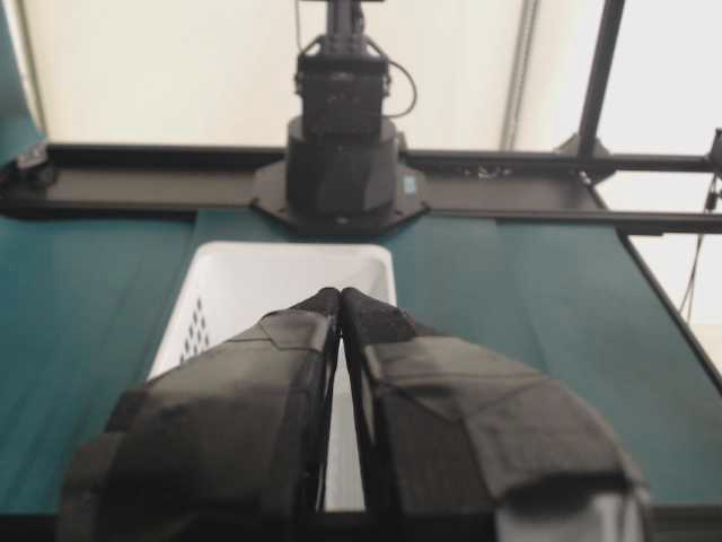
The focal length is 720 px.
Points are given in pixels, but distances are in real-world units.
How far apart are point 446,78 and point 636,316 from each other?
797mm

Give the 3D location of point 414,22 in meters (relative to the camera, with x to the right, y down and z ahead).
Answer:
(0.133, -0.434, 1.288)

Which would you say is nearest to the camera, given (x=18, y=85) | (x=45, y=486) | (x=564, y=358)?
(x=45, y=486)

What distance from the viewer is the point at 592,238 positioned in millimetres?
765

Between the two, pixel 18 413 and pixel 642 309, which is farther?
pixel 642 309

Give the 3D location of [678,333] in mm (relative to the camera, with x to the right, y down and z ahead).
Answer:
(297, 62, 624)

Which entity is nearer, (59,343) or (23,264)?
(59,343)

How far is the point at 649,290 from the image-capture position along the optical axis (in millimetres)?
682

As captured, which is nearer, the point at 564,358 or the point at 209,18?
the point at 564,358

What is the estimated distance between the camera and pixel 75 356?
591 millimetres

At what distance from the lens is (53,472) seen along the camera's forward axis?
1.586 feet

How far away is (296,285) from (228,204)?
0.302 metres

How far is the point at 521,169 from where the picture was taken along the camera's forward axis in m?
0.906

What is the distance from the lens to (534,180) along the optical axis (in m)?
0.888

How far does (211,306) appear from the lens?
20.47 inches

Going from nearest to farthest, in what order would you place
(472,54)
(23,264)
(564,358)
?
(564,358)
(23,264)
(472,54)

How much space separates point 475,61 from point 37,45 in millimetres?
834

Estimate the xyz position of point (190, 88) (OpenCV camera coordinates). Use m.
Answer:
(-0.293, -0.339, 1.393)

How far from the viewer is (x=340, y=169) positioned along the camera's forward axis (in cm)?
74.3

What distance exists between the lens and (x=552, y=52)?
1296 mm

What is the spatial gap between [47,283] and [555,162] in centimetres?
61.3

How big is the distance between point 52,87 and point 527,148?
94.1 centimetres

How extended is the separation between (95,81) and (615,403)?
1.193 m
